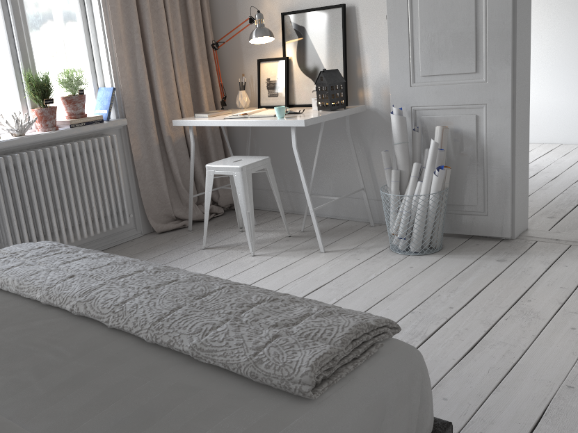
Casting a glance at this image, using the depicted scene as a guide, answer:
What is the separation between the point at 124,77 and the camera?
396cm

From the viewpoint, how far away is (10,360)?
1350 millimetres

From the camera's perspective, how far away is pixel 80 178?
373 centimetres

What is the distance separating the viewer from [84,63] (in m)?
3.95

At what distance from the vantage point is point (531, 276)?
3002 mm

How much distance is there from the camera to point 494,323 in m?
2.56

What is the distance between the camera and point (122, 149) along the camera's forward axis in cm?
410

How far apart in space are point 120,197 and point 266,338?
2976 mm

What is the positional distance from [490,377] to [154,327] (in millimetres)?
1316

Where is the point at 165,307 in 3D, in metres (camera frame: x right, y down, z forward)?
(-0.29, 0.21, 1.44)

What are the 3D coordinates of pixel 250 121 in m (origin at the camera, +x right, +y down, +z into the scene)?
(-0.23, -0.56, 3.63)

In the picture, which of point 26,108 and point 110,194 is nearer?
point 26,108

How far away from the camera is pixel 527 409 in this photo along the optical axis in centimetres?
197

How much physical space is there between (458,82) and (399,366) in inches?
97.2

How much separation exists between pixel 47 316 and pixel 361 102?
9.08 feet

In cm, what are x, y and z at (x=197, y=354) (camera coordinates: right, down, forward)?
(-19, 28, 127)

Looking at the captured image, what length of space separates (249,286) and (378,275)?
167 centimetres

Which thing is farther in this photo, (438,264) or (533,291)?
(438,264)

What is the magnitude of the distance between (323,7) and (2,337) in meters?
3.00

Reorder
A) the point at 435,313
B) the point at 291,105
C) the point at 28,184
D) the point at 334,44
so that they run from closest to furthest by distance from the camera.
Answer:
the point at 435,313 → the point at 28,184 → the point at 334,44 → the point at 291,105

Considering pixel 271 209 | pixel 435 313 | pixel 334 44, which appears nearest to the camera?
pixel 435 313

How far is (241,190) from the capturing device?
3.61 m

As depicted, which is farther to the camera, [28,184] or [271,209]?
[271,209]
